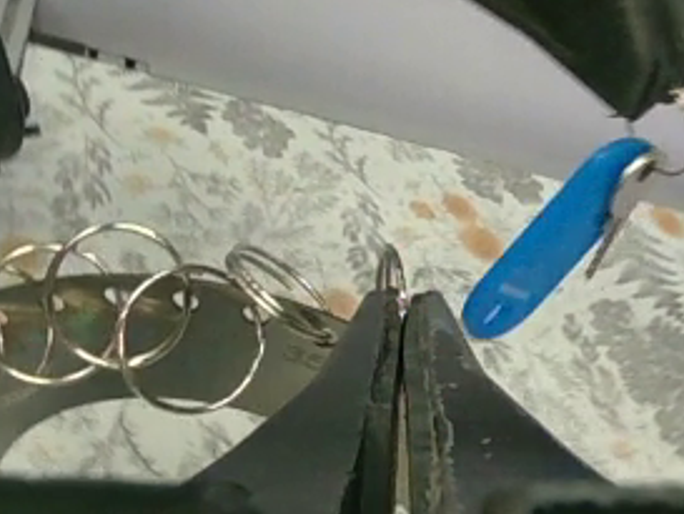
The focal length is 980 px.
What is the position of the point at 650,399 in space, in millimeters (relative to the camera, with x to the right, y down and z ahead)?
(227, 105, 717)

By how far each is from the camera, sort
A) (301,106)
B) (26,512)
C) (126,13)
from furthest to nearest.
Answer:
(301,106), (126,13), (26,512)

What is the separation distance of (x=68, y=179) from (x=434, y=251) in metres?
0.27

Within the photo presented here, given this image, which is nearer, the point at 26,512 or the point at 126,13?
the point at 26,512

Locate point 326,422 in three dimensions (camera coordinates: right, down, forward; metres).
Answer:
(-0.001, 0.016, 0.096)

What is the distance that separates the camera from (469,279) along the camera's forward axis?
2.407 ft

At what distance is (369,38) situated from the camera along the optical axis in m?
0.84

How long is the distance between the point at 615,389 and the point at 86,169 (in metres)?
0.40

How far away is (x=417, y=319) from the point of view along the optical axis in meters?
0.13

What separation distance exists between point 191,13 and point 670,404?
48.9 cm

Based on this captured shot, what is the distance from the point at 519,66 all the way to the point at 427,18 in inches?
4.09

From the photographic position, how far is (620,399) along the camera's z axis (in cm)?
70.4

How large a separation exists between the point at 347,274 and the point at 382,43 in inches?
9.95

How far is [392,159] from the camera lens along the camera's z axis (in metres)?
0.81

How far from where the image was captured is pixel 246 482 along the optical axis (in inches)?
3.15

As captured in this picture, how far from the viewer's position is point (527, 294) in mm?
186

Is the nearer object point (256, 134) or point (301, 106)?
point (256, 134)

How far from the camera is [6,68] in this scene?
477 mm

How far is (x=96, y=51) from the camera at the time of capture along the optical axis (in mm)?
807

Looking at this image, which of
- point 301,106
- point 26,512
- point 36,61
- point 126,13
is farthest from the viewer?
point 301,106

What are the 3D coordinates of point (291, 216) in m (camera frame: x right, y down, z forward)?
(-0.035, -0.029, 0.707)

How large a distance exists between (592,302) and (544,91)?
8.89 inches
